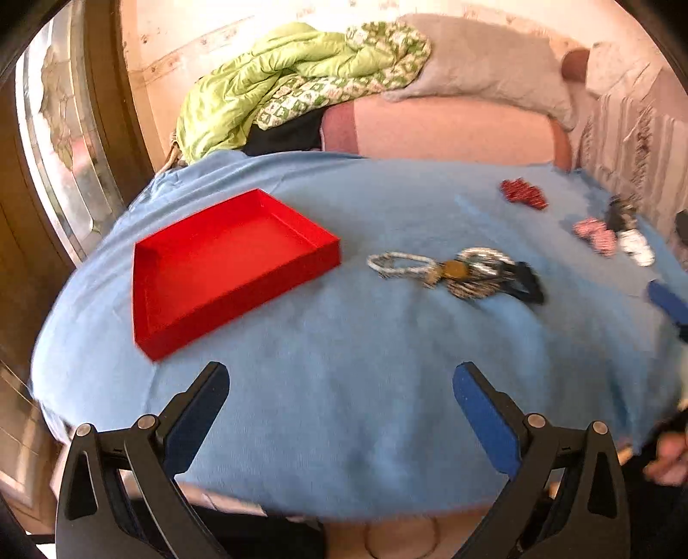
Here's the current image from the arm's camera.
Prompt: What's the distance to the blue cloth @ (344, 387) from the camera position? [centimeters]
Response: It's about 19.2 centimeters away.

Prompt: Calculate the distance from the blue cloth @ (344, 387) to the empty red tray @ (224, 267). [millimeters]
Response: 222 millimeters or so.

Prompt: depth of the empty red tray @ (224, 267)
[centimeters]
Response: Maybe 31.5 centimeters.

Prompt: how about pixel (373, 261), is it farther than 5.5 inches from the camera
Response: yes

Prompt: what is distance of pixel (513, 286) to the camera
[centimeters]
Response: Roughly 23.4 centimeters from the viewpoint.

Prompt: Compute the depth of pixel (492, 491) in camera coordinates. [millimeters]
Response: About 120 millimeters.

